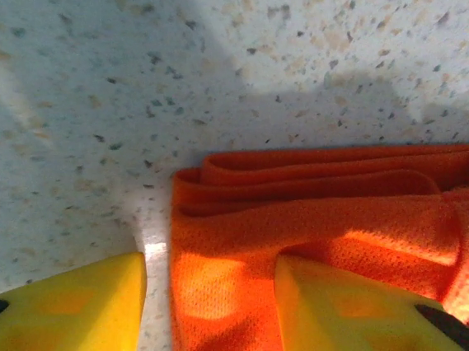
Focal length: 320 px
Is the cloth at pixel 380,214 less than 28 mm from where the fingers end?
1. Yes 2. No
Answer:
2
